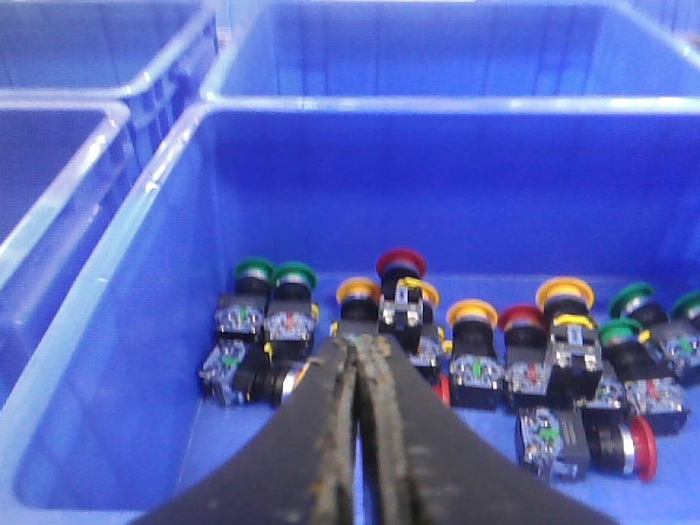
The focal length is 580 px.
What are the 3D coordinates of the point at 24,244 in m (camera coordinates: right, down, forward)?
(-0.159, -0.009, 0.287)

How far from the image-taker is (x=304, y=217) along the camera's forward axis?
46.4cm

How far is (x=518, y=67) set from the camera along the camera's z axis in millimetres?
682

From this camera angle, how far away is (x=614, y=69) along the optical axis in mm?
621

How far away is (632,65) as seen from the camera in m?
0.58

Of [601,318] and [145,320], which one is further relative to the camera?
[601,318]

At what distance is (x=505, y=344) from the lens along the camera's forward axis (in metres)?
0.42

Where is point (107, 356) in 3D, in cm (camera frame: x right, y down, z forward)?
(-10.9, 4.2, 26.3)

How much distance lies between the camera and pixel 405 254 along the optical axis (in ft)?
1.41

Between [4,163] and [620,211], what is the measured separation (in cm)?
47.1

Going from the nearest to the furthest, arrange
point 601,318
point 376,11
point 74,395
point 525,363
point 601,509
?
point 74,395 → point 601,509 → point 525,363 → point 601,318 → point 376,11

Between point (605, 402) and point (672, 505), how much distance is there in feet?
0.22

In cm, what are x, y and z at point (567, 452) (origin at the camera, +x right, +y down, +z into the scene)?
(12.8, 11.2, 34.7)

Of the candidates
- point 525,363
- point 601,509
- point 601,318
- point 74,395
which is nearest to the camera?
point 74,395

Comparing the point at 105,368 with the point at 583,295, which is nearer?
the point at 105,368

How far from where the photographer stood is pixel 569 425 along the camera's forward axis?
1.182ft

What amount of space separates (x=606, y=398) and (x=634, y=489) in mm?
54

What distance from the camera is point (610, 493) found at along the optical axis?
0.35 meters

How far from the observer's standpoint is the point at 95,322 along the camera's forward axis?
0.25 metres

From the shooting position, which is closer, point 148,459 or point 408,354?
point 148,459

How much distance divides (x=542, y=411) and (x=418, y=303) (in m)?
0.10

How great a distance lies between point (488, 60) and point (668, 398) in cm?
45.0

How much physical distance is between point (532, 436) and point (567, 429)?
0.074 feet
